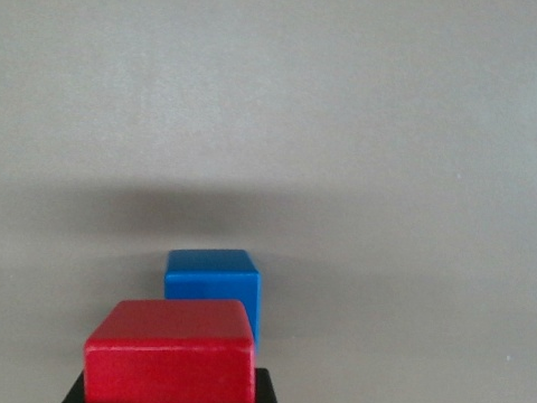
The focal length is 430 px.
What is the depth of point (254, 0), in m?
0.241
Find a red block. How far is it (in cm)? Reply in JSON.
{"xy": [169, 387], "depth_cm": 12.7}
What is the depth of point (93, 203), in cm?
25.8
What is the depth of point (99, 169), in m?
0.254
